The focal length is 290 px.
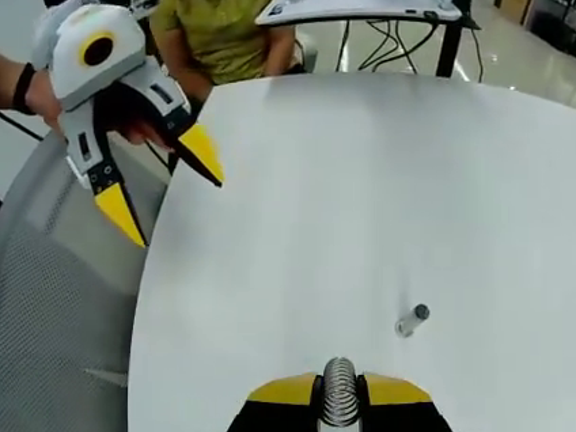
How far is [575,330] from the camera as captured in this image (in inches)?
6.54

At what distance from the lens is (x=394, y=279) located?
0.788ft

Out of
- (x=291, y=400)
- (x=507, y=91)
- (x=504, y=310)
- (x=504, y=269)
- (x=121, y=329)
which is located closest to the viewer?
(x=291, y=400)

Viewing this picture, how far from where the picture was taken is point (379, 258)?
9.98 inches

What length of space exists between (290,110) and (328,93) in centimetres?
6.8

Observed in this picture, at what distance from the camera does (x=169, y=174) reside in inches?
15.35

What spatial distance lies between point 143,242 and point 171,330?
0.12 m

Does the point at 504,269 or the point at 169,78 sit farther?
the point at 504,269

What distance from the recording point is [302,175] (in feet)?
1.06

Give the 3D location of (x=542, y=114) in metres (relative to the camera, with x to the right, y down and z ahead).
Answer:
(0.444, -0.208, 0.347)

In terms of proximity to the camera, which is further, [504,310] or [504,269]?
[504,269]

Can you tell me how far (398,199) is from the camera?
28.6cm

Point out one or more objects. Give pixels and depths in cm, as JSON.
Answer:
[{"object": "spring", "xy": [340, 389], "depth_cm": 10.1}]

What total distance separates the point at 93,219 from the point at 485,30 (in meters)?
3.81

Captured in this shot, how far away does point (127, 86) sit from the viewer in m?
0.18

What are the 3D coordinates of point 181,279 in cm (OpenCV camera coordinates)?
(-11.1, 6.1, 27.7)

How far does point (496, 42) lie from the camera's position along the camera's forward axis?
6.687ft

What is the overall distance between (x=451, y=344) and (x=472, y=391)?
48mm
